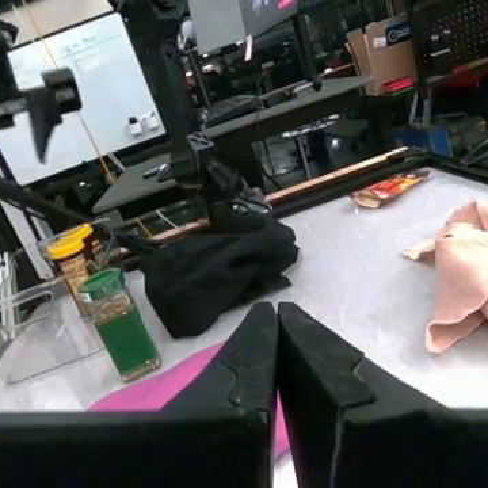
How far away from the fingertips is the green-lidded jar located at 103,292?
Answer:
33.6 cm away.
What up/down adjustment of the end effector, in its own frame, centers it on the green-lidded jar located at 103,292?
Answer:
Move 13.0 cm down.
